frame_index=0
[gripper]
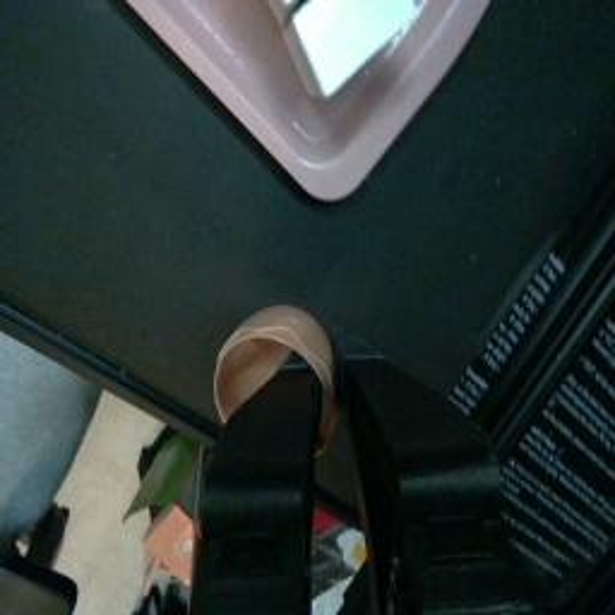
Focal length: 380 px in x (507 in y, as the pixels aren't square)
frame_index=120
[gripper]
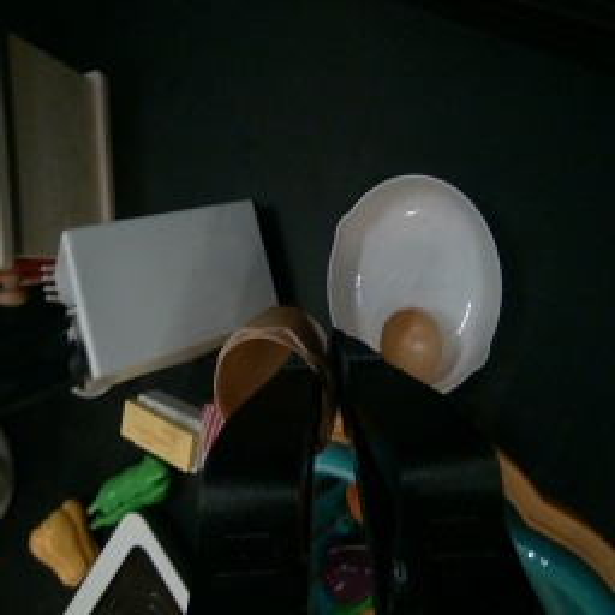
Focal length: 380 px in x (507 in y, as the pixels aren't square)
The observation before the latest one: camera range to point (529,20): 19.7cm
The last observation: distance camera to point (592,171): 22.3cm
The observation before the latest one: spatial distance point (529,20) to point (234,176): 16.9cm
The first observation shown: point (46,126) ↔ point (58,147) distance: 0.9cm
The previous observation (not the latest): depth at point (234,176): 20.6cm
